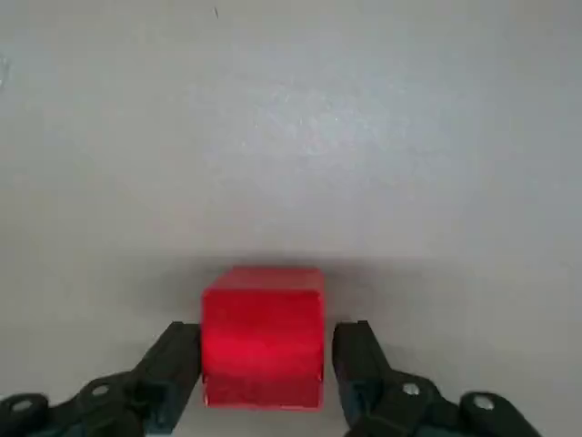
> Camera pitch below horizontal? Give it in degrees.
86 degrees
